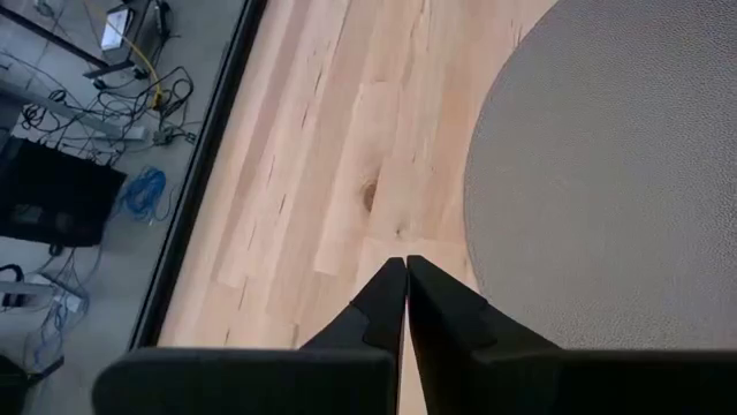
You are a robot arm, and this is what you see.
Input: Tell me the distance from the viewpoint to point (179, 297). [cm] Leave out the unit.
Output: 40.4
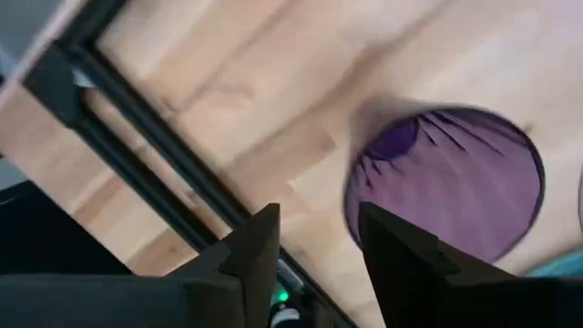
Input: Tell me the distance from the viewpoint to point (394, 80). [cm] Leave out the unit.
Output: 27.3
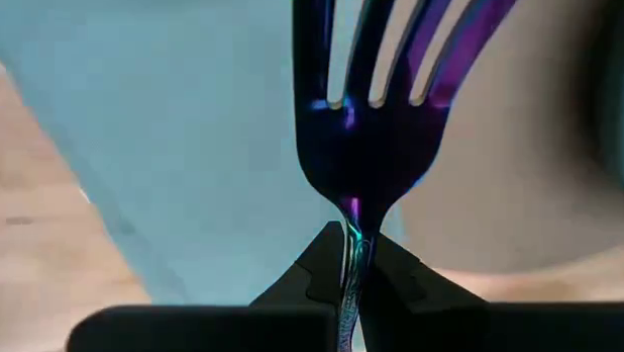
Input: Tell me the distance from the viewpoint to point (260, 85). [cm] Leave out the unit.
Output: 12.4
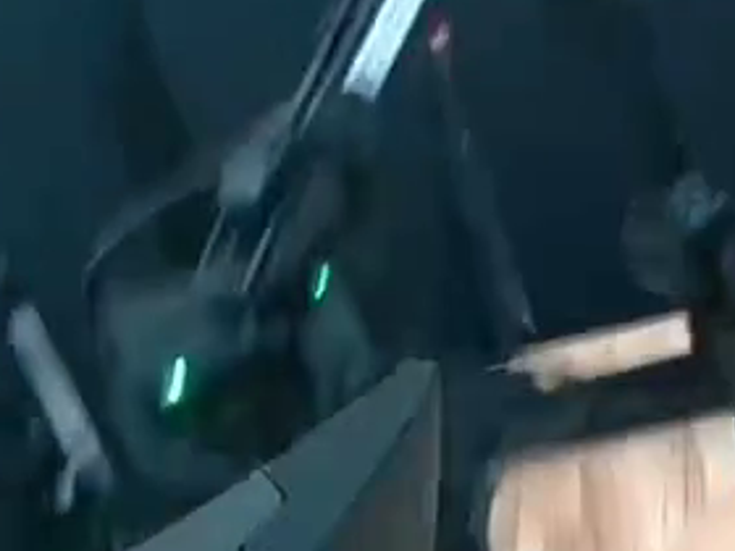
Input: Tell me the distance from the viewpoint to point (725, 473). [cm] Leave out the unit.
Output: 54.8
